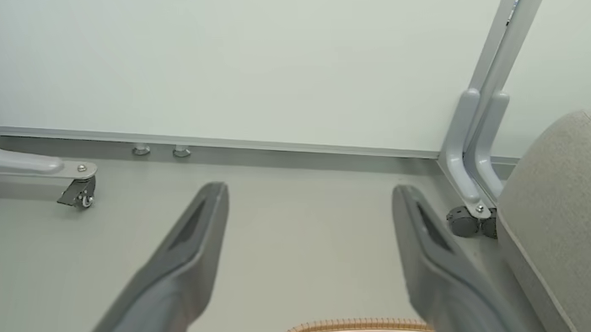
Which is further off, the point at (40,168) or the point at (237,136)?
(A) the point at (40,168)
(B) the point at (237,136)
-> B
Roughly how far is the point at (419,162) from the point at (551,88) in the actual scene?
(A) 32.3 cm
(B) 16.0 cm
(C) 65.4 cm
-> A
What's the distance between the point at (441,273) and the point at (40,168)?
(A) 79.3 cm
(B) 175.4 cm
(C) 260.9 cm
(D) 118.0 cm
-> A
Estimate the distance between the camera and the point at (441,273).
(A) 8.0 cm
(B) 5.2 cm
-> A
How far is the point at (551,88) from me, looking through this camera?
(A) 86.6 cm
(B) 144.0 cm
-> A
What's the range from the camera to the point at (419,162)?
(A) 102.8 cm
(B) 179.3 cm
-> A
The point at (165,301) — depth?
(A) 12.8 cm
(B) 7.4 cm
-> B
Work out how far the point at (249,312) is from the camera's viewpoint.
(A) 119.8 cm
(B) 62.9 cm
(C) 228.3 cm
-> B
